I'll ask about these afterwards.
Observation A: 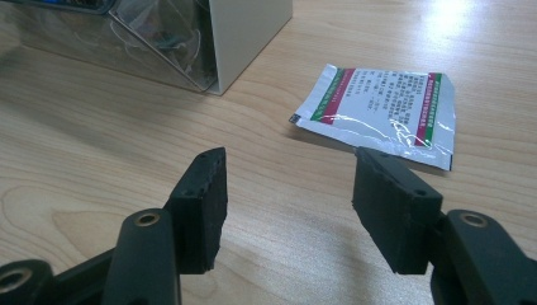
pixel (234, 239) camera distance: 5.1 in.
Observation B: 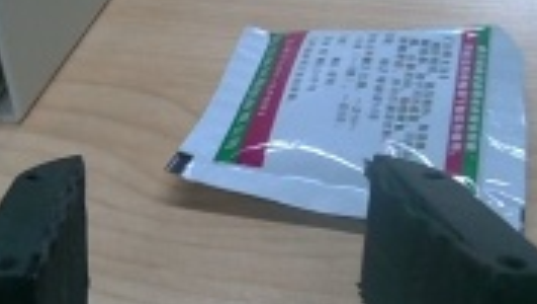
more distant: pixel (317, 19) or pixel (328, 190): Pixel (317, 19).
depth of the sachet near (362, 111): 7.2 in.
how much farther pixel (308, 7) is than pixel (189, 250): 2.5 in.
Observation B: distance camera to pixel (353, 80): 7.4 in.
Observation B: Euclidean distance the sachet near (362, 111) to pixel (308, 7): 2.5 in.
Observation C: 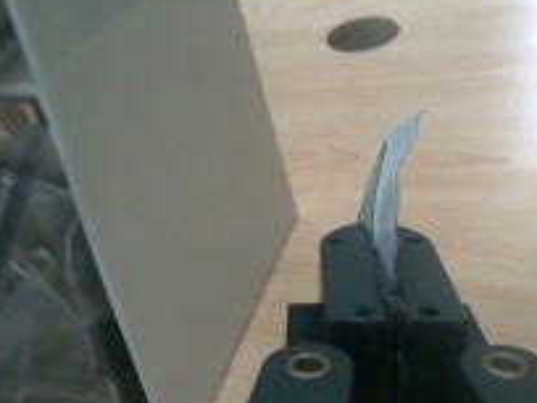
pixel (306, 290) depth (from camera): 9.3 in.
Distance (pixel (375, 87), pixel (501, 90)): 2.8 in.
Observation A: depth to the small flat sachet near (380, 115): 6.2 in.
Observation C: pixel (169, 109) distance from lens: 6.9 in.
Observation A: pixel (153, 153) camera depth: 6.7 in.
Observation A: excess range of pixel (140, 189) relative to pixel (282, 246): 1.1 in.
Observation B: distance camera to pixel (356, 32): 8.0 in.
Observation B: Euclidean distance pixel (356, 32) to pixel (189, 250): 3.3 in.
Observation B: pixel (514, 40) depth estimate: 8.2 in.
